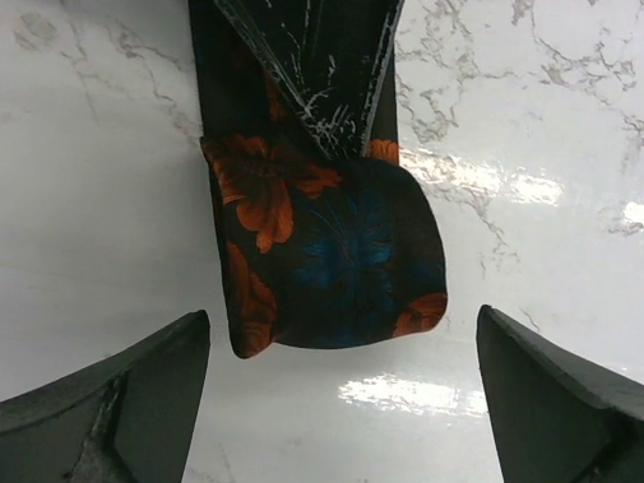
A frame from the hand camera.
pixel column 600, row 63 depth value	0.20 metres
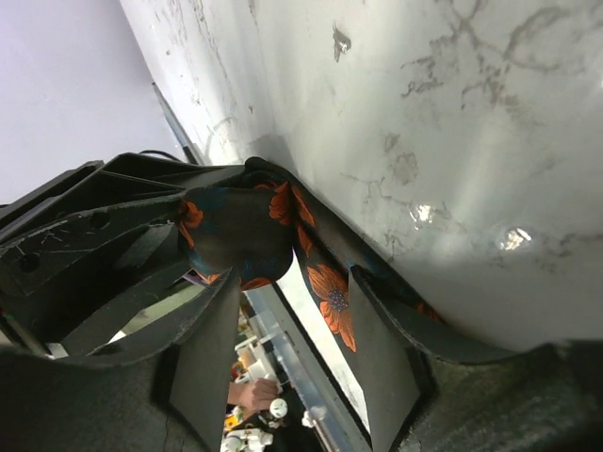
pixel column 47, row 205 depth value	0.17 metres
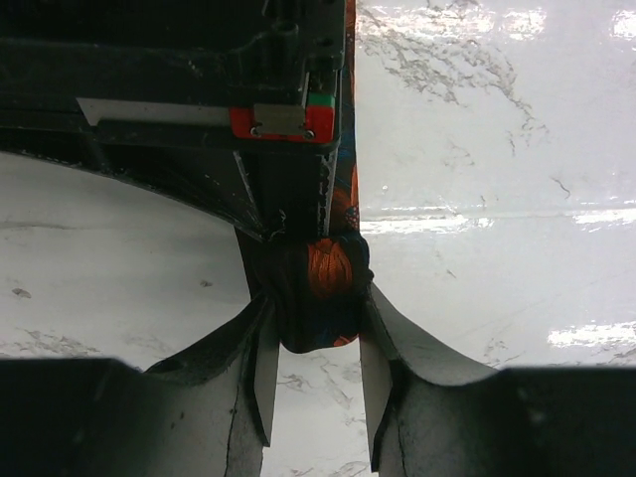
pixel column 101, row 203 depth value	0.16 metres
